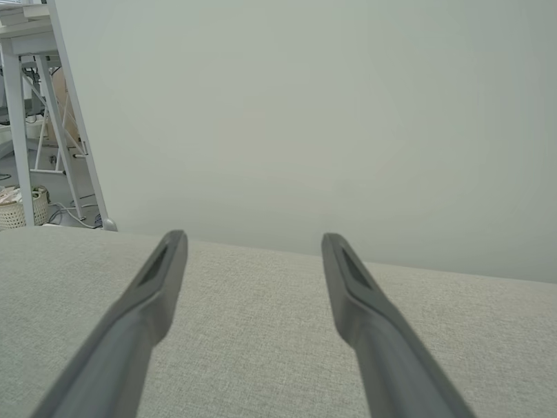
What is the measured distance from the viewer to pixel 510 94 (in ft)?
1.575

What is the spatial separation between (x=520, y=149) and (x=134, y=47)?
0.680 metres

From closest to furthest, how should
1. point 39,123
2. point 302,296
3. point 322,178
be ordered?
1. point 302,296
2. point 322,178
3. point 39,123

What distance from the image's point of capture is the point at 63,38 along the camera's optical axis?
27.05 inches

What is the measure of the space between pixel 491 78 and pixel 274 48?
313 millimetres

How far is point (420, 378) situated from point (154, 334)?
5.8 cm

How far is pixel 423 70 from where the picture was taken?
50.1cm

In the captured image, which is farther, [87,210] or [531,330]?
[87,210]

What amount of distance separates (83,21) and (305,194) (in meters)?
0.579

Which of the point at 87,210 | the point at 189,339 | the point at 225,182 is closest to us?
the point at 189,339

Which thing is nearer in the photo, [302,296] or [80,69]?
[302,296]

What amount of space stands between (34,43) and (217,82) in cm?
74.1

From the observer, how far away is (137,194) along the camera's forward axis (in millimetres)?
796

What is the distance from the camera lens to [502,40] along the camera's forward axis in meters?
0.458

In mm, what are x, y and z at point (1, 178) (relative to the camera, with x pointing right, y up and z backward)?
(-1900, 211, -2102)

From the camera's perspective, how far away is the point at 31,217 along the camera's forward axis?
117.7cm

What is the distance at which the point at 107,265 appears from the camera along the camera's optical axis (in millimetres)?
425

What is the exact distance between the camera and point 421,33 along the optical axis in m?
0.484

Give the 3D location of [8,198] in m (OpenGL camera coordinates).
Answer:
(-1.151, 0.045, -1.314)

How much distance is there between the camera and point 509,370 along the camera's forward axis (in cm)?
28.2

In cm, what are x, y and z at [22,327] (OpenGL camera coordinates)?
(-26.0, -12.2, -31.3)

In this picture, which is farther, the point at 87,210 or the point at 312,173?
the point at 87,210

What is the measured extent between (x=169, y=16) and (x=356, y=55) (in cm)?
34.1
